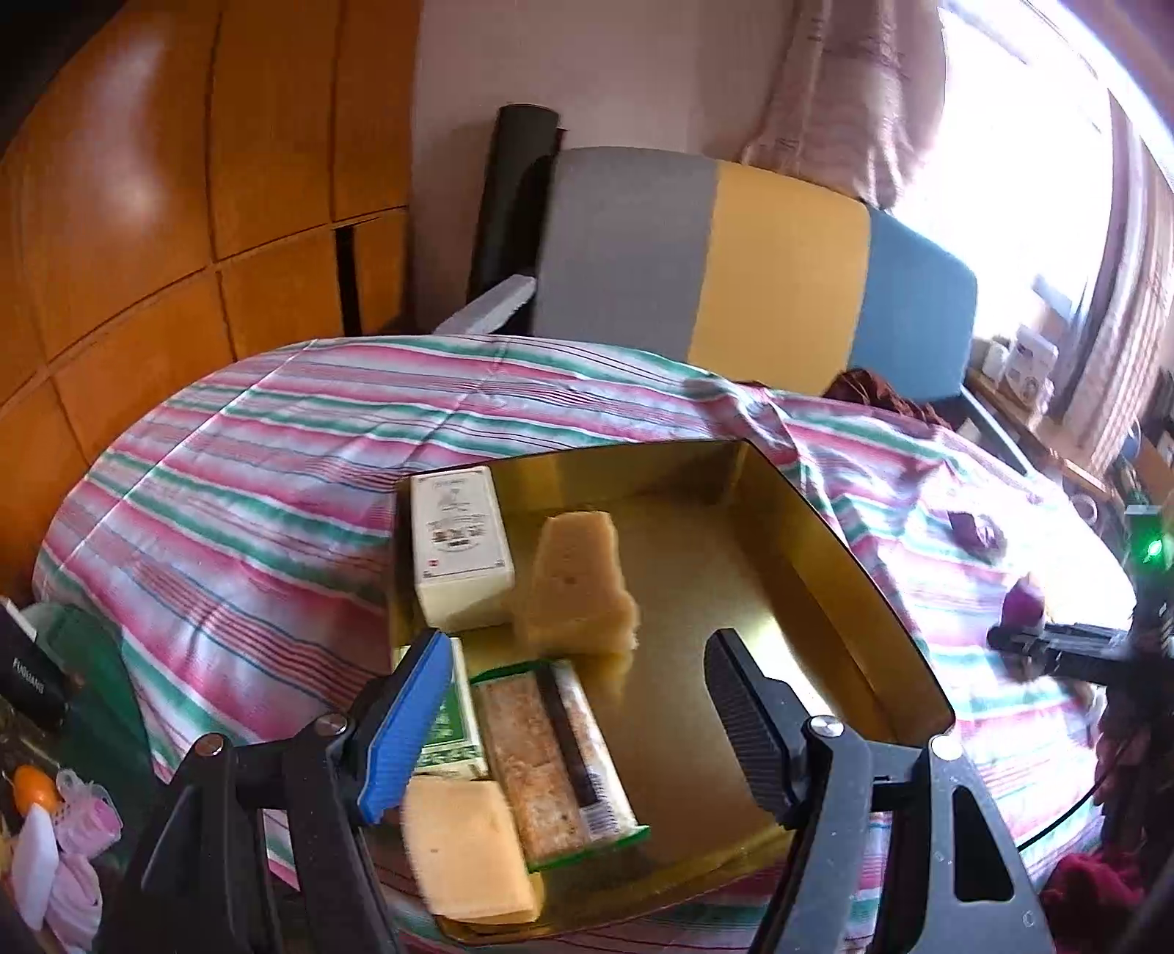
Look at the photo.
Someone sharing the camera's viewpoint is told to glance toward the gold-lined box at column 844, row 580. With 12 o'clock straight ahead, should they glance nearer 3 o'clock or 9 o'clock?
3 o'clock
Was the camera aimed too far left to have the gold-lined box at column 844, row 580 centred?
yes
